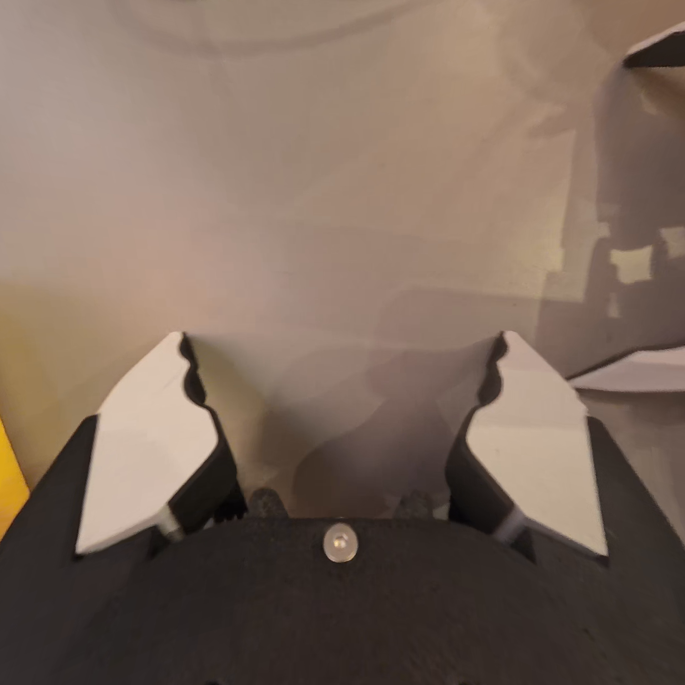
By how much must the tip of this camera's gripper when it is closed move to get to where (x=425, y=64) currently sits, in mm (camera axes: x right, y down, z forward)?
(42, -129, 2)

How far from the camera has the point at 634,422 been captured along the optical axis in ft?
0.425

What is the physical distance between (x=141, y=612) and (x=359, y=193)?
0.153m

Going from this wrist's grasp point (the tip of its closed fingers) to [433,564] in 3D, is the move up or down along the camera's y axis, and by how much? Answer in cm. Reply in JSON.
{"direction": "down", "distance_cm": 4.6}

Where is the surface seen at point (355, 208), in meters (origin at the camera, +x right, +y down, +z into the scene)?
(0.006, -0.065, 0.139)

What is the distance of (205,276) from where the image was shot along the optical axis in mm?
136

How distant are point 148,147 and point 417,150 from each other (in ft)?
0.434

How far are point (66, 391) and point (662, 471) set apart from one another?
0.271m

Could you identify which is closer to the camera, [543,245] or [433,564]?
[433,564]

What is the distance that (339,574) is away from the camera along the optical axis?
1.78 inches

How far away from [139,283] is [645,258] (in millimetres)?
240

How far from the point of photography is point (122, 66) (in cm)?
14.5

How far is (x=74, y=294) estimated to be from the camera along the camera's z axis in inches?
5.33

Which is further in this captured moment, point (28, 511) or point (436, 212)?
point (436, 212)

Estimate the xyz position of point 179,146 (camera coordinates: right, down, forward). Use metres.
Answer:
(-0.080, -0.097, 0.142)

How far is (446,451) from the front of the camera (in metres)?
0.129

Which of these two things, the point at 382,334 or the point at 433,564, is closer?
the point at 433,564

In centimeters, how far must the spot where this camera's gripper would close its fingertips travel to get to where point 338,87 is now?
11.7

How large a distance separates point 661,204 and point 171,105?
24.4cm

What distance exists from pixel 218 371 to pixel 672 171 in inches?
9.34

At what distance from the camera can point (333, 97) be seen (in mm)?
144

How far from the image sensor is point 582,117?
0.142 metres

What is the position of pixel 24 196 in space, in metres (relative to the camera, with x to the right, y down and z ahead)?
(-0.154, -0.071, 0.139)

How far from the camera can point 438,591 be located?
0.142ft

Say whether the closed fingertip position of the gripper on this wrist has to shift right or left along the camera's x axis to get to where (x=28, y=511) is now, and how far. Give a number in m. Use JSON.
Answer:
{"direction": "left", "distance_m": 0.062}
